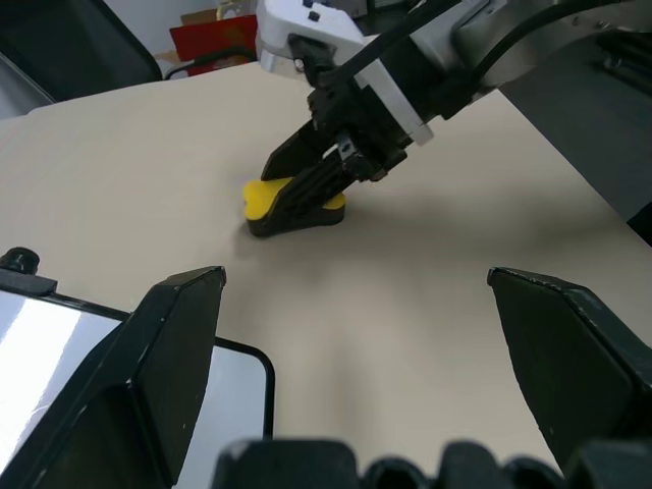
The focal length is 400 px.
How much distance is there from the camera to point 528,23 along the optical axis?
0.571 ft

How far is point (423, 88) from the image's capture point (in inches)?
8.14

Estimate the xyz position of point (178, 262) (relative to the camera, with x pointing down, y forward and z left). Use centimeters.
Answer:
(1.2, 27.7, 10.1)

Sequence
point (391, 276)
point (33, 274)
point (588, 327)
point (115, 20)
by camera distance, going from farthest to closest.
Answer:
point (115, 20), point (391, 276), point (33, 274), point (588, 327)

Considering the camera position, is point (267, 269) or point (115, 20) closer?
point (267, 269)

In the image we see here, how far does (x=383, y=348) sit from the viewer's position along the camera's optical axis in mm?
216

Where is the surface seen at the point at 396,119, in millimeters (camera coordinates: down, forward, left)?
(-67, 213, -38)

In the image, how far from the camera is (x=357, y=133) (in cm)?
22.4

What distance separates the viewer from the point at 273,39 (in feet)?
0.68

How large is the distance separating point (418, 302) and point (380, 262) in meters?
0.04

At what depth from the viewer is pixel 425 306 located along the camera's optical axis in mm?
231

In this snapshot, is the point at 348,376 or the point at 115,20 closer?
the point at 348,376

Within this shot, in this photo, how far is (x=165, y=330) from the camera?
0.07 m

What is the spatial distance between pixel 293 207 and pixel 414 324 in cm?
10.2

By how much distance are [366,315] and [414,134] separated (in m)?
0.10

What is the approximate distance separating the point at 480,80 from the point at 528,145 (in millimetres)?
147

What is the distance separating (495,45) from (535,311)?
0.16 meters

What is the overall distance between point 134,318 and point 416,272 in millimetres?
202

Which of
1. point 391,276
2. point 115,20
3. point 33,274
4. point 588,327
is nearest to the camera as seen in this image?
point 588,327

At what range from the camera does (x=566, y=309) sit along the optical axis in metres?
0.07

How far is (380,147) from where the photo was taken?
0.23 meters

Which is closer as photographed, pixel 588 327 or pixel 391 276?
pixel 588 327

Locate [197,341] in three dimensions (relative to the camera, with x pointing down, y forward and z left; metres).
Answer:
(0.019, 0.081, 0.026)
